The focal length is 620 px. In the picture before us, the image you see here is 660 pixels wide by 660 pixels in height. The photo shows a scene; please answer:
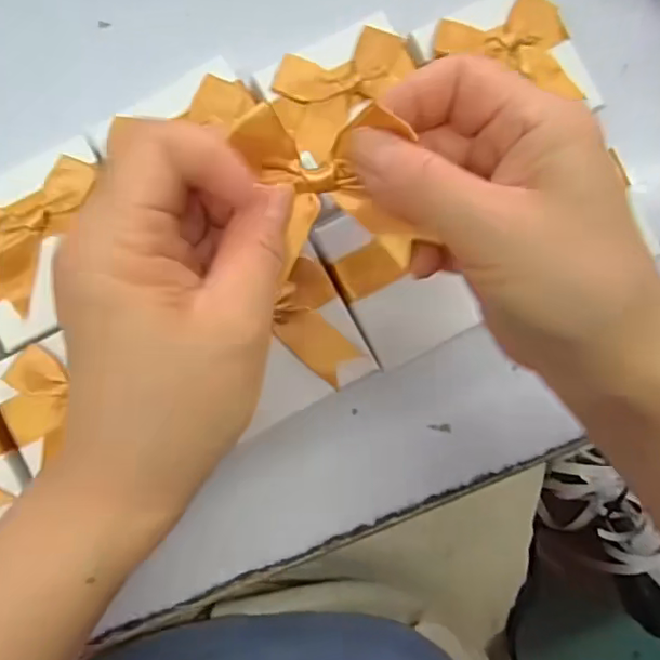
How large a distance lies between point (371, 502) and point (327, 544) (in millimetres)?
28

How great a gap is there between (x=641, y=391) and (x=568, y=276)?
1.52 inches

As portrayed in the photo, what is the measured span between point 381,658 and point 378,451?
113mm

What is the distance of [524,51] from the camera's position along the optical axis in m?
0.282

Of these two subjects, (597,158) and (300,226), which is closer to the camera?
(597,158)

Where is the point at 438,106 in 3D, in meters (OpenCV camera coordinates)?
(0.034, -0.069, 0.190)

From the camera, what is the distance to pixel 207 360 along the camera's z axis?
0.159 meters

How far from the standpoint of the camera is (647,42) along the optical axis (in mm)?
323

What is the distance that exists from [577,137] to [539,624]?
1.250 m

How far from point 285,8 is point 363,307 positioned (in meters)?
0.161

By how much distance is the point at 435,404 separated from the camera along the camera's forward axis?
29.9 cm

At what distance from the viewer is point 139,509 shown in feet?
0.540

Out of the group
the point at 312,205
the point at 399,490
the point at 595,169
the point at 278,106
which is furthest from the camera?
the point at 399,490

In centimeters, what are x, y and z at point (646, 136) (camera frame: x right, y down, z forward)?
(16.0, -9.9, 32.0)

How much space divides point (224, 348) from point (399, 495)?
0.540ft

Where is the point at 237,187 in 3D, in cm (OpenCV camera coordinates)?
(-2.7, -4.1, 17.3)

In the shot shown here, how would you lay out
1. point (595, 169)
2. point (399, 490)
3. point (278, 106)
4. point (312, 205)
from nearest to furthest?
1. point (595, 169)
2. point (312, 205)
3. point (278, 106)
4. point (399, 490)

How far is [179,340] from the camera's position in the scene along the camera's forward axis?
156 mm

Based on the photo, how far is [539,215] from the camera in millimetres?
171

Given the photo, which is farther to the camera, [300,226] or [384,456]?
[384,456]

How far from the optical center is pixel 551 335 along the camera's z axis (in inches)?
7.04

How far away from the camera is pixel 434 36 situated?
10.90 inches
